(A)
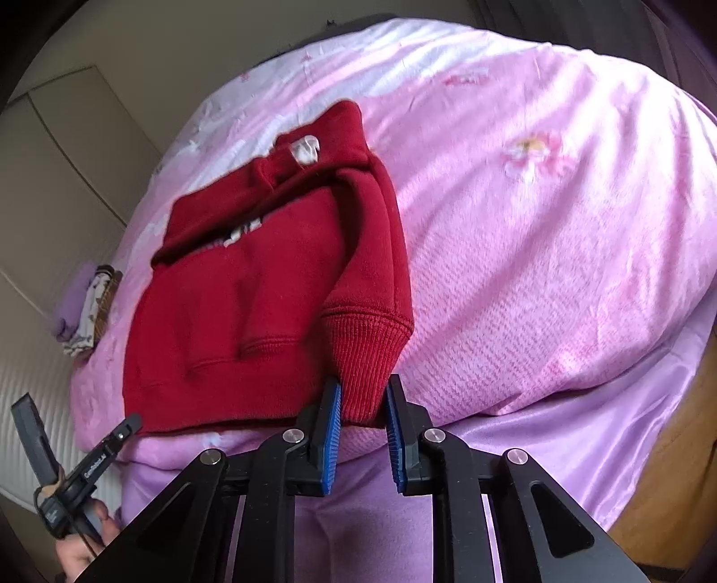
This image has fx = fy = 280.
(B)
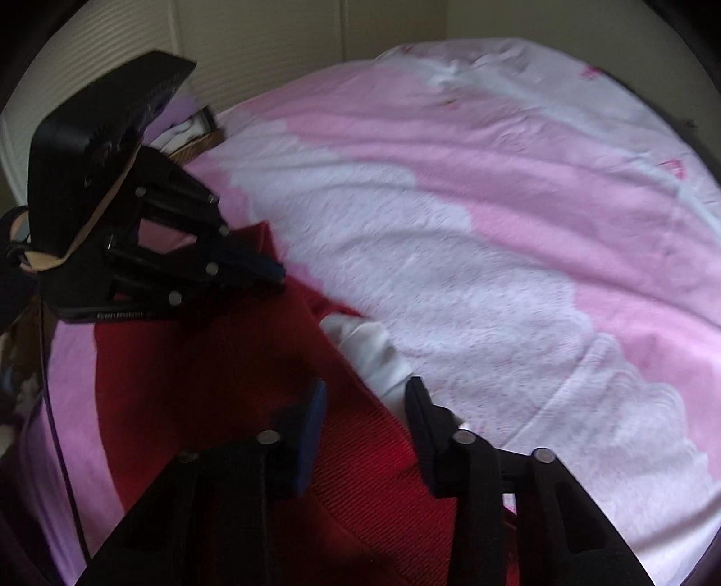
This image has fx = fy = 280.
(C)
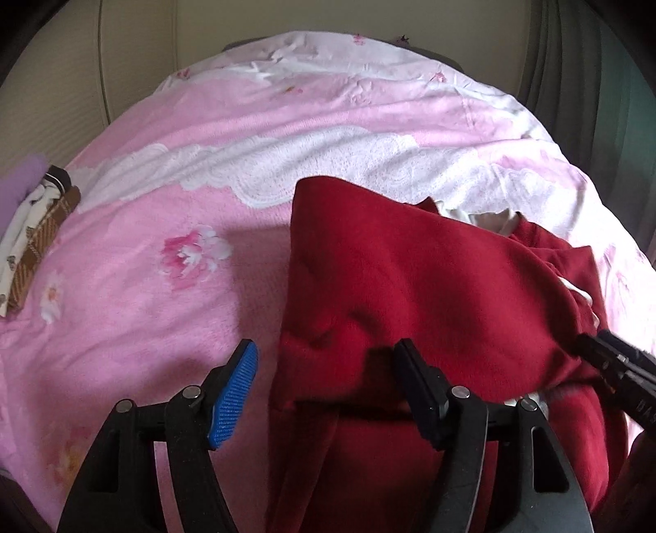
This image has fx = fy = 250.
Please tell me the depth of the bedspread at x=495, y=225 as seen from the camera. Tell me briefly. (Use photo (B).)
About 18.0 cm.
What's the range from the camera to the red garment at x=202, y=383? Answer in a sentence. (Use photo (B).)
I'd estimate 13.9 cm.
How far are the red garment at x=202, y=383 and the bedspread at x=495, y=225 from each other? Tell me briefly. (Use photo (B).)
Straight line: 22.1 cm.
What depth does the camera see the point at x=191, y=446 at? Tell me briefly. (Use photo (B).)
Roughly 11.9 cm.
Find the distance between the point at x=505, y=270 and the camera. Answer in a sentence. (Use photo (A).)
It's about 13.6 cm away.
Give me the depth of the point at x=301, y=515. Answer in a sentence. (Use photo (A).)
The camera is 13.3 cm from the point at x=301, y=515.
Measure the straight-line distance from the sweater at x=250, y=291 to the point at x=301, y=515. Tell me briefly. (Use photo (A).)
About 16.2 cm.
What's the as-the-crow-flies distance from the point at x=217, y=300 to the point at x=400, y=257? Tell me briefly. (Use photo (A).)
Approximately 15.9 cm.
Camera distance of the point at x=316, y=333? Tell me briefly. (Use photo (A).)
16.3 cm or so.
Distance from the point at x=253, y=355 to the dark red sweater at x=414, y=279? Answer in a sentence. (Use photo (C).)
I get 9.2 cm.
